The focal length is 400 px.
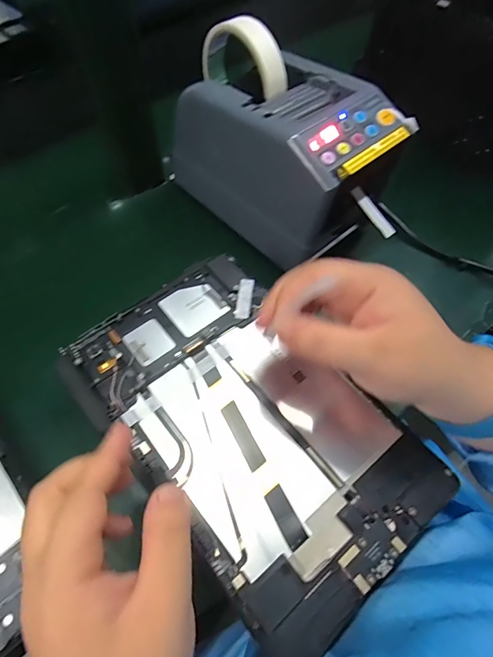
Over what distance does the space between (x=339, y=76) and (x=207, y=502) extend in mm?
345

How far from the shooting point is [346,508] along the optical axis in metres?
0.237

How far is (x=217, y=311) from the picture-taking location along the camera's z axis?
12.15 inches

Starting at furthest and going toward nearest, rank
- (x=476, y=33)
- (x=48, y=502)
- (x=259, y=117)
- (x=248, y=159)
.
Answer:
(x=476, y=33), (x=248, y=159), (x=259, y=117), (x=48, y=502)

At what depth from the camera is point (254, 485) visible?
24.5cm

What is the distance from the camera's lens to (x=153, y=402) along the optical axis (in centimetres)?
27.0

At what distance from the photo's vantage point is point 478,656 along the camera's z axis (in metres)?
0.173

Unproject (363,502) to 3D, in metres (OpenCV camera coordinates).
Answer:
(0.071, 0.105, 0.239)

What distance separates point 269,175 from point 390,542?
273mm

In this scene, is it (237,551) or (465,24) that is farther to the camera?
(465,24)

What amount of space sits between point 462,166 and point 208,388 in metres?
0.461

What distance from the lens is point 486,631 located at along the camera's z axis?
0.179 metres

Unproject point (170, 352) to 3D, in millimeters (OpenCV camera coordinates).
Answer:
(-55, 18, 286)

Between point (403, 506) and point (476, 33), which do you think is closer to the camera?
point (403, 506)

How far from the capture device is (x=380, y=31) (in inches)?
19.12

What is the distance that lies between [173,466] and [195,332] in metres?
0.098

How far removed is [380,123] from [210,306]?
0.197 metres

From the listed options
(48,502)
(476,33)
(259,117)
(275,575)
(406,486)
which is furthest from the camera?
(476,33)

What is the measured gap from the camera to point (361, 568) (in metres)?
0.221

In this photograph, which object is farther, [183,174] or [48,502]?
[183,174]

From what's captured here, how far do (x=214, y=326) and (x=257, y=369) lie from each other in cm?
4.7

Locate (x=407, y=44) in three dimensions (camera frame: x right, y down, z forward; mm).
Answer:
(190, -337, 471)

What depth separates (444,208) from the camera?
1.810 ft
